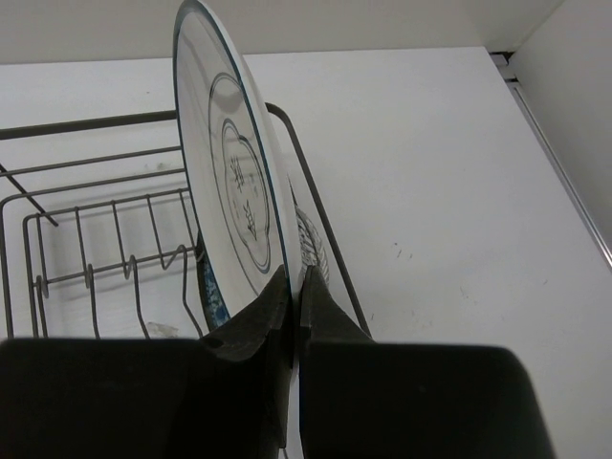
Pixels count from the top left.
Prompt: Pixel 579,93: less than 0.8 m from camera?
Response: Yes.

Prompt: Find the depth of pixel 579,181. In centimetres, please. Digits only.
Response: 57.8

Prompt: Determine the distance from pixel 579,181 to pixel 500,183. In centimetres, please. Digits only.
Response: 17.6

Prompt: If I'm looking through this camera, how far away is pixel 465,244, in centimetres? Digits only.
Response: 45.3

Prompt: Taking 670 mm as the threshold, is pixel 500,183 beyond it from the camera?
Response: No.

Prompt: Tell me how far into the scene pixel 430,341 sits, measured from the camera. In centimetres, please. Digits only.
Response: 39.5

